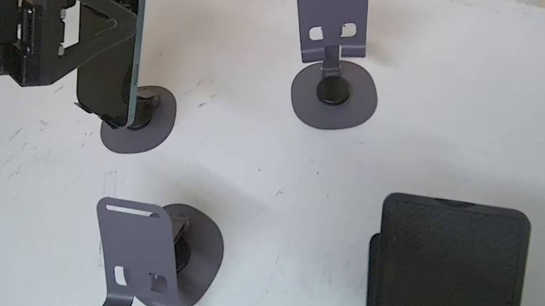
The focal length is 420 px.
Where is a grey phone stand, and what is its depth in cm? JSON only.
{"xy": [162, 244], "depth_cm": 28.8}
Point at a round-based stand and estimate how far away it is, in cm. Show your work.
Pixel: (320, 113)
Edges: (291, 99), (376, 91)
Size in the image = √((376 - 291)² + (99 - 91)²) = 85 px
True size ≈ 8.3 cm
Depth = focal length × true size / size in the image = 420 × 8.3 / 85 = 41.0 cm
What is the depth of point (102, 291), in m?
0.351
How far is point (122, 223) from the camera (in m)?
0.293
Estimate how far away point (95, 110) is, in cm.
39.2
